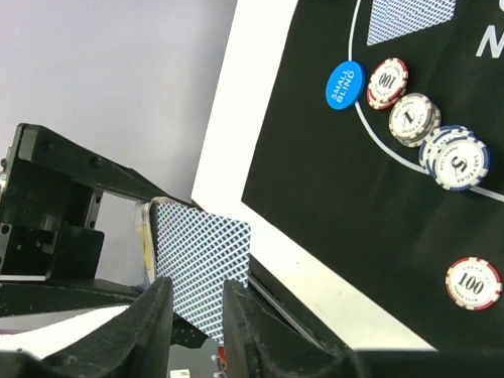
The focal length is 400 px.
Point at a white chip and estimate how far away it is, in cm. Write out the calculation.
Location: (473, 281)
Edge pixels: (474, 257), (474, 309)
Size in pixels = 309 - 257 = 52 px
Actual size ≈ 4.0 cm
Depth = focal length × actual size / size in pixels = 400 × 4.0 / 52 = 30.8 cm
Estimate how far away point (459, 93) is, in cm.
31.8
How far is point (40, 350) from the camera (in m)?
0.475
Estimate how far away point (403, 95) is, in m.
0.361
